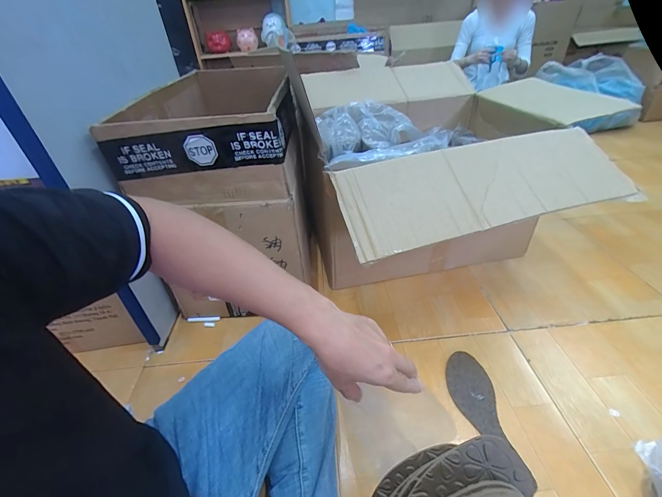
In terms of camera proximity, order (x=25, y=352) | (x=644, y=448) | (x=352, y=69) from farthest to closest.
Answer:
(x=352, y=69)
(x=644, y=448)
(x=25, y=352)

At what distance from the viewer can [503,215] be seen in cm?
54.1

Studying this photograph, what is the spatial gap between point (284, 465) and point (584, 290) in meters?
0.785

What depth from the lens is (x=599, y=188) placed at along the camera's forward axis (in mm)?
555

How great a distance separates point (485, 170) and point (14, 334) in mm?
652

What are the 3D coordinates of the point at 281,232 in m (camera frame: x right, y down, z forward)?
(-0.098, -0.032, 0.610)

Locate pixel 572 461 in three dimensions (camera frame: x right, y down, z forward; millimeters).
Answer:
(381, 335, 489)

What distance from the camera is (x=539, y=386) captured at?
588 millimetres

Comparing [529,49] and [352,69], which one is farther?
[529,49]

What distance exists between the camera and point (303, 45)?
68.98 inches

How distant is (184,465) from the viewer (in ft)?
1.267

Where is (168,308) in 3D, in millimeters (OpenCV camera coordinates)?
(-395, 145, 755)

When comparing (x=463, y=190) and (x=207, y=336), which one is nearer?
(x=463, y=190)

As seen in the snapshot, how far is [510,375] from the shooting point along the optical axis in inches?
23.81

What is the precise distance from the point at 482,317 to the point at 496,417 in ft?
0.742

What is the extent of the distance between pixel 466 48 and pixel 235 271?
2220 millimetres

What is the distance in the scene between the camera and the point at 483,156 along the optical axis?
0.590 meters

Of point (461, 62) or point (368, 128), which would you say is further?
point (461, 62)

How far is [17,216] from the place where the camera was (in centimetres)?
20.6

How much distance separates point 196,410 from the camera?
1.437ft

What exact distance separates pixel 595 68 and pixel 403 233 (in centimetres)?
199.5

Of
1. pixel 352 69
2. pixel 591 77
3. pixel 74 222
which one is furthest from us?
pixel 591 77

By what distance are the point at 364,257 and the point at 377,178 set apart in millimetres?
154
